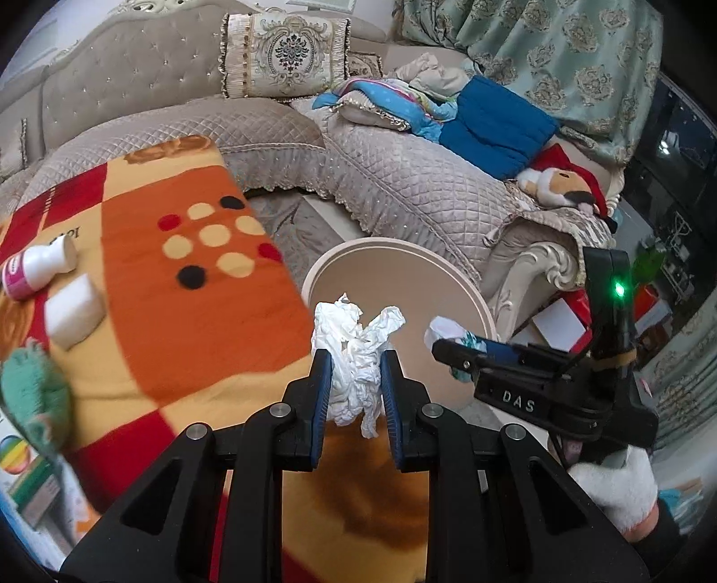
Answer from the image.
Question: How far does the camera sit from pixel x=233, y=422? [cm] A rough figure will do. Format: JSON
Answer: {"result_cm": 15}

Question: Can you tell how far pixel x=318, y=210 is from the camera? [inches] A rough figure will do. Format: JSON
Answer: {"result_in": 46}

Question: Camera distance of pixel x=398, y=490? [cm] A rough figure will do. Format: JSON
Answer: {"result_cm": 14}

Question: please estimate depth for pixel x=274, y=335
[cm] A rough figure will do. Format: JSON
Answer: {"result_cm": 20}

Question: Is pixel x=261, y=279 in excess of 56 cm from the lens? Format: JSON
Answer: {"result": false}

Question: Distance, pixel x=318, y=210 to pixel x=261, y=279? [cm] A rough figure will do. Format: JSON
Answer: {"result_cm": 100}

